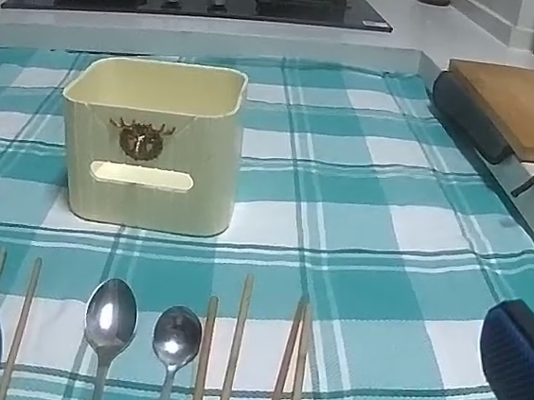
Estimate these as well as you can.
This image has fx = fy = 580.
1. If you covered the left half of this photo with your hand, would most of the cream utensil holder located at (151, 130) still be visible?
No.
2. Turn this picture through a full turn: is the cream utensil holder located at (151, 130) then on the left or right of it?
Left.
